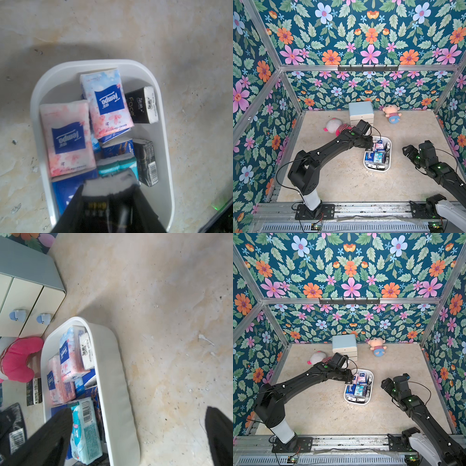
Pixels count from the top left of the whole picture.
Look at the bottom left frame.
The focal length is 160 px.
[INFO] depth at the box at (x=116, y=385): 236 mm
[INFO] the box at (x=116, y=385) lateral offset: 25 mm to the left
